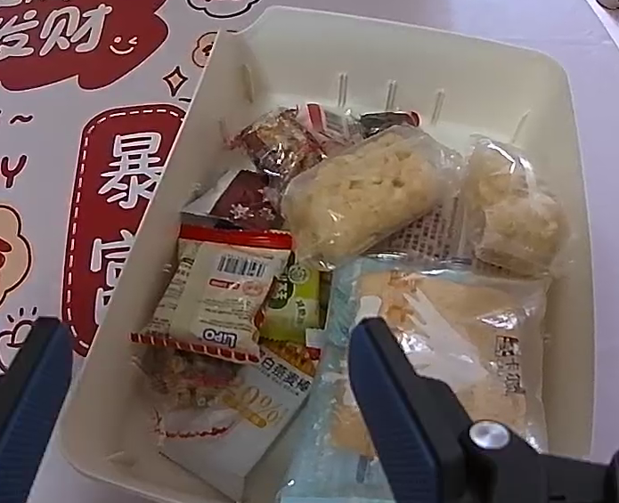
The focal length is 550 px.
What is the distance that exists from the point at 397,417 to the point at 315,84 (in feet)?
1.126

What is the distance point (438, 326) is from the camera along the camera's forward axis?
26.8 centimetres

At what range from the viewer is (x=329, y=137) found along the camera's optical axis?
37.2 cm

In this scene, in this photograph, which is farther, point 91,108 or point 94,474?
point 91,108

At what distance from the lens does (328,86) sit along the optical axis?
15.75 inches

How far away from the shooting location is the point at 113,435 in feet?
0.871

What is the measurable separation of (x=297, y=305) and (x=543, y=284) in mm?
141

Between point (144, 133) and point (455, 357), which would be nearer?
point (455, 357)

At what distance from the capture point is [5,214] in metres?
0.360

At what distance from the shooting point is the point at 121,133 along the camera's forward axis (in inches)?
15.72

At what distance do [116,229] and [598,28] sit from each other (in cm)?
51.8

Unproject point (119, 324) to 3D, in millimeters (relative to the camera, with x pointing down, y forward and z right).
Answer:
(38, 257, -92)

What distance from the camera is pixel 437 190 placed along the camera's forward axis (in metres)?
0.306

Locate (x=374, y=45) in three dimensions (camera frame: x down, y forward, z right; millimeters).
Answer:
(-142, 361, 49)

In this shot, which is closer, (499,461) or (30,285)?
(499,461)

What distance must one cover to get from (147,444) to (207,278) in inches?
4.06

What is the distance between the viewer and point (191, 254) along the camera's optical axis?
0.301m

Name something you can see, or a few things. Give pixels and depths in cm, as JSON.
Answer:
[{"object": "white plastic bin", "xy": [395, 36], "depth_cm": 35.2}, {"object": "red-and-white packet", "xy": [217, 289], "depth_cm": 28.9}, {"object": "large flat bag", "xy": [467, 338], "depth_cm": 26.4}]
